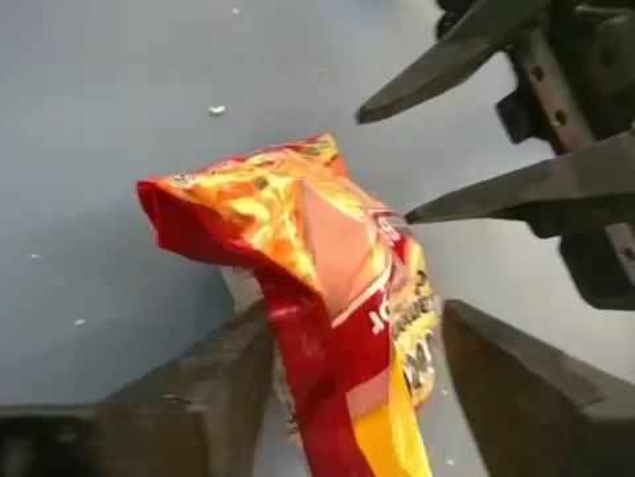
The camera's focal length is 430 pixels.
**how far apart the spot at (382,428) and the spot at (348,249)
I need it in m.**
0.040 m

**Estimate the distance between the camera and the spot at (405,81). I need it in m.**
0.152 m

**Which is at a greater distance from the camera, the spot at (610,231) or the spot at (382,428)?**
The spot at (610,231)

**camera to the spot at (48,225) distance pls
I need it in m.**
0.120 m

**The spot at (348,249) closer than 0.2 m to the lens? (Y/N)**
Y

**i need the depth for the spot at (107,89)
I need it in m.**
0.154 m

